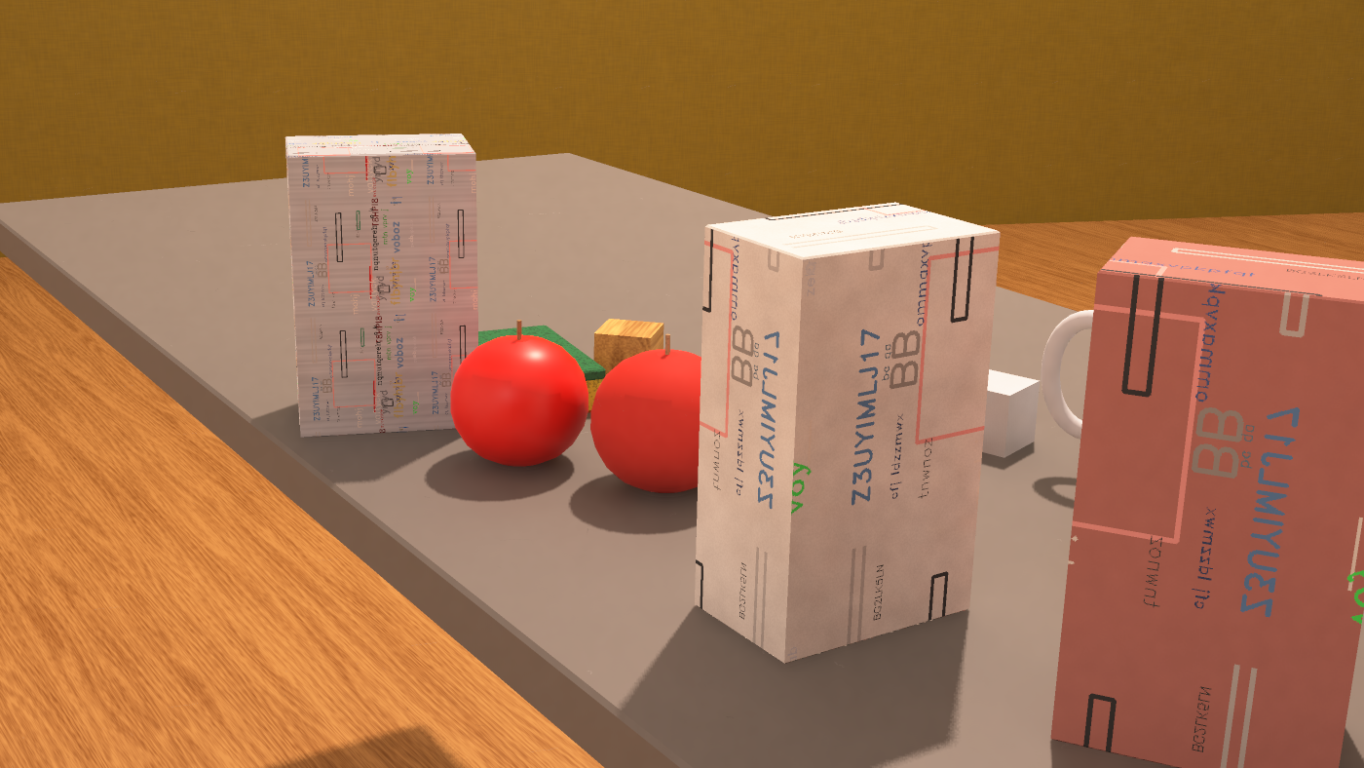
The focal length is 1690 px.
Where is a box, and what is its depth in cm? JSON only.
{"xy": [381, 279], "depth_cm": 90.7}
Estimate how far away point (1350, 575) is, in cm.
56.5
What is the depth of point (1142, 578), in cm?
59.5
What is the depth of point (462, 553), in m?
0.779
